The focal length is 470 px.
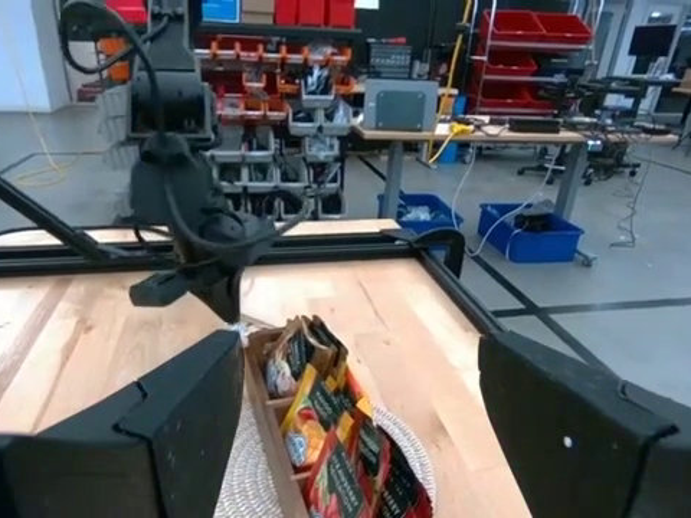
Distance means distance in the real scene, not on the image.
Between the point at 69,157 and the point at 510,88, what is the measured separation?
373.4 centimetres

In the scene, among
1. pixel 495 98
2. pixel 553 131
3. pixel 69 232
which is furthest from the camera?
pixel 495 98

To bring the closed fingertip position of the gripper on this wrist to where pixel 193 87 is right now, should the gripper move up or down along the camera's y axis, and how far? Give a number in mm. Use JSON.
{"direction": "up", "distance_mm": 179}

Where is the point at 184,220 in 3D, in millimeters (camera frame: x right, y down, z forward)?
(-138, -33, 391)

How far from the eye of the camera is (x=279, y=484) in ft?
1.13

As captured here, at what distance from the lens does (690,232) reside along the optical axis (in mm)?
3274

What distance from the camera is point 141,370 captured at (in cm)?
48.7

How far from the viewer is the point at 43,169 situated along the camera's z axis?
3.57 metres

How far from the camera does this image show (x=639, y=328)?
2.12 m

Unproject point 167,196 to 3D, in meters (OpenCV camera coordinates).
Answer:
(-0.146, -0.051, 0.374)

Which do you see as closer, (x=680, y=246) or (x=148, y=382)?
(x=148, y=382)

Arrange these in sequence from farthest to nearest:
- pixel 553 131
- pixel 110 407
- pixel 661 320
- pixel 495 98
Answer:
pixel 495 98 → pixel 553 131 → pixel 661 320 → pixel 110 407

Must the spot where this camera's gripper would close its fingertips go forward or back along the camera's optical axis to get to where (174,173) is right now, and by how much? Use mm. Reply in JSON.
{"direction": "forward", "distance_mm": 268}

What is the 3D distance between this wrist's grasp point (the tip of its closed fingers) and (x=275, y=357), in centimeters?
32.6

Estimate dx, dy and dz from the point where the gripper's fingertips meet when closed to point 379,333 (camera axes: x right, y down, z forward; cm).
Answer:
(3.7, 7.3, 47.1)

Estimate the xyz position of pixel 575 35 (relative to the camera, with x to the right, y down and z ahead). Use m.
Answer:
(2.124, -2.081, 4.441)

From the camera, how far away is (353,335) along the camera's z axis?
0.57 meters

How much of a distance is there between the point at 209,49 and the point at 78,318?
71.09 inches

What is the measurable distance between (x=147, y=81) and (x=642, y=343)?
220.8cm

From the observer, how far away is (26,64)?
15.146ft

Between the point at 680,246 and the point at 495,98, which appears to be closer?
the point at 680,246

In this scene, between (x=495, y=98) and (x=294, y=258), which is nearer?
(x=294, y=258)

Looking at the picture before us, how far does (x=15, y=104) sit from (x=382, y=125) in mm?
4612

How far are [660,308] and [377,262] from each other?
2.11 metres

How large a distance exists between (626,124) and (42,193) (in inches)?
147.38

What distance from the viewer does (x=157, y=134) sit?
0.37 metres

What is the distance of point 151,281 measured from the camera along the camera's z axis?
1.401 feet
